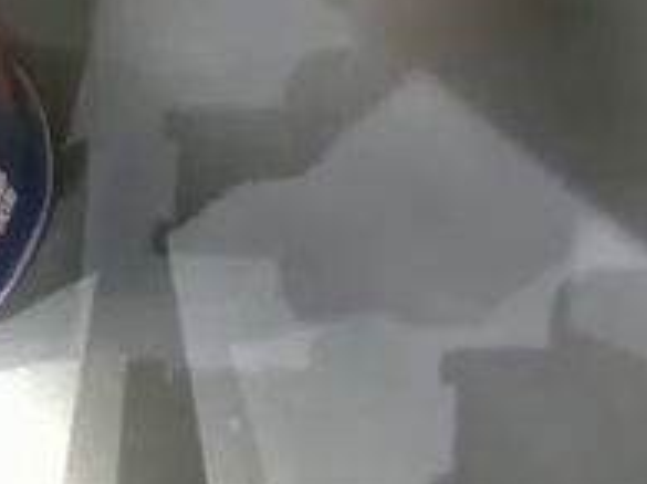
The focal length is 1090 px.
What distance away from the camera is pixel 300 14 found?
0.651 feet

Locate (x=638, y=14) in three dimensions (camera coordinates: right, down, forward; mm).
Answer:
(59, -42, 200)

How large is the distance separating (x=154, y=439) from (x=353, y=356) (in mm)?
34

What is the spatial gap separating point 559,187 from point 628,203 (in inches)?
0.49

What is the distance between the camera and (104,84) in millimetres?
193

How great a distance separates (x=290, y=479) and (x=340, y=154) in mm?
56

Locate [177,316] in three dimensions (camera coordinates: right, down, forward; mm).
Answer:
(-24, 12, 179)

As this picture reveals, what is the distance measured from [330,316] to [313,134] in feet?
0.11

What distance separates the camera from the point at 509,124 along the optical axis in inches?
7.57

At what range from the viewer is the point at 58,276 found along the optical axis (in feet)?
0.59

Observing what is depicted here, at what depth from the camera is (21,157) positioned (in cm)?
16.8

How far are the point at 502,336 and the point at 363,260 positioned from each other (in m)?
0.03

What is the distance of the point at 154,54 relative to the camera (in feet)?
0.64

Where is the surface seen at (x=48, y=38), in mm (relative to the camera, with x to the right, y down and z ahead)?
(-50, -37, 196)

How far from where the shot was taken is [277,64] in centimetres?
19.5

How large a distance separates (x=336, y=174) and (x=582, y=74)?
0.05m

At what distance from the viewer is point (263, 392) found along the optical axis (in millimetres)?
174

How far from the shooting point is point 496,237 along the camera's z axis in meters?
0.18
